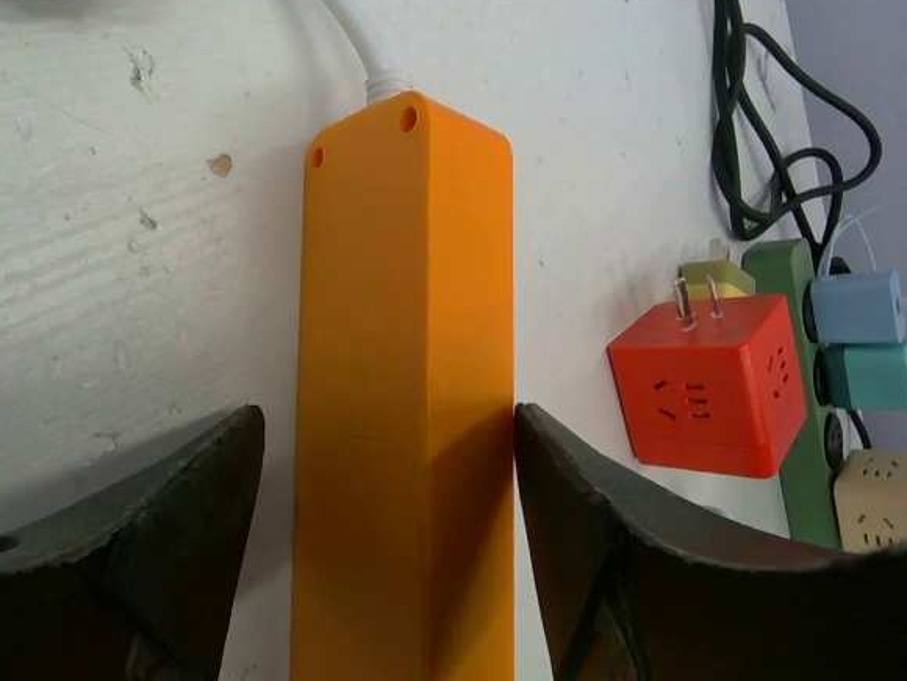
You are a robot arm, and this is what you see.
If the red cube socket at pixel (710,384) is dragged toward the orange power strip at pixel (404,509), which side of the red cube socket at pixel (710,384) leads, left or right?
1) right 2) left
2

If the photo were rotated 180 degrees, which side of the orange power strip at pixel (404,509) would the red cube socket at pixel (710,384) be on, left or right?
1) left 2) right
1

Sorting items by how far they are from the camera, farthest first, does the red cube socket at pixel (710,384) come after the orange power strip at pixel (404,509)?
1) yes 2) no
2

